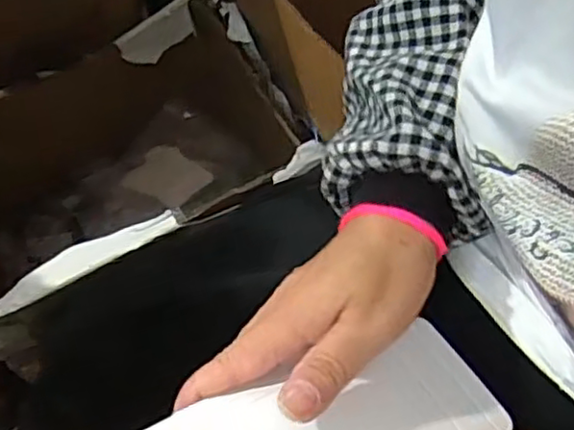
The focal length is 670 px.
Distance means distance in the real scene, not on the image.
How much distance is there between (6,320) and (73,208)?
377 millimetres

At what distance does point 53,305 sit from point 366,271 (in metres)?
0.457

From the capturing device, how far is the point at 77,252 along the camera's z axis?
68.4 centimetres

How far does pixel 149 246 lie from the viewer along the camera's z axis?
2.261 feet

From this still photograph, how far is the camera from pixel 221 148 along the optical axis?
35.03 inches

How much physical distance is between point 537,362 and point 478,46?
0.161m

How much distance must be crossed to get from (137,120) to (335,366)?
0.726 m

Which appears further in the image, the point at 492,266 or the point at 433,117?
the point at 492,266

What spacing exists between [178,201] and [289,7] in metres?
0.372

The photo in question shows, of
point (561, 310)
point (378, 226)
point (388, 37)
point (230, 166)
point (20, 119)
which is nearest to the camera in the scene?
point (561, 310)

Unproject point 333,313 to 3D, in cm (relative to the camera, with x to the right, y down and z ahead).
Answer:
(1.9, 4.2, 29.1)

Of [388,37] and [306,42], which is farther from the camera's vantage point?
[306,42]

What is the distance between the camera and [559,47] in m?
0.248

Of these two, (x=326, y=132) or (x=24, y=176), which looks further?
(x=24, y=176)

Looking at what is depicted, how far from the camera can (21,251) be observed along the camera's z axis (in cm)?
103.0

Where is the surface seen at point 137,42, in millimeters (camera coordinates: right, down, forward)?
(-189, -219, 825)

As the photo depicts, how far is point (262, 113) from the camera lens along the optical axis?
881mm

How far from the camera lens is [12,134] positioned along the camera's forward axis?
0.826 m

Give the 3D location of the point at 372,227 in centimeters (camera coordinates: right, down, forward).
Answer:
(3.9, 0.6, 31.5)

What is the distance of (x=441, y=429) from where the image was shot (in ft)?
1.035

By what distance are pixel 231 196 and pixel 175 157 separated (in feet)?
0.661

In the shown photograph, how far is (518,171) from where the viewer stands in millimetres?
272

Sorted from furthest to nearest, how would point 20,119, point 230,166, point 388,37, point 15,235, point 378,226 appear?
1. point 15,235
2. point 230,166
3. point 20,119
4. point 388,37
5. point 378,226
